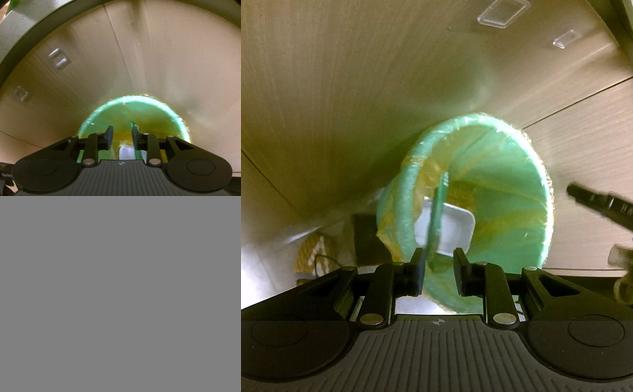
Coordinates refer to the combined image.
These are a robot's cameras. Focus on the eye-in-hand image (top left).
Question: Would you say the spot at x=173, y=70 lies more than 130 millimetres from where the camera is?
(A) Yes (B) No
Answer: (A) Yes

Question: Pick the nearer of the spot at x=170, y=172 and the spot at x=215, y=92.
(A) the spot at x=170, y=172 (B) the spot at x=215, y=92
Answer: (A) the spot at x=170, y=172

Question: Which is the far one, the spot at x=149, y=37 or the spot at x=70, y=117?
(A) the spot at x=149, y=37 (B) the spot at x=70, y=117
Answer: (B) the spot at x=70, y=117

Question: How far into the scene is the spot at x=36, y=78, counting from the camera?
(A) 80 millimetres (B) 173 millimetres
Answer: (B) 173 millimetres

Question: Measure how far the spot at x=36, y=78 and the spot at x=173, y=70 are from each other.
(A) 593 millimetres (B) 281 millimetres (C) 1251 millimetres (D) 2641 millimetres
Answer: (B) 281 millimetres

Question: How far would I have to move to get from the spot at x=70, y=117 to the spot at x=149, y=37 in a straight line?
(A) 144 millimetres (B) 203 millimetres (C) 407 millimetres (D) 288 millimetres
Answer: (D) 288 millimetres

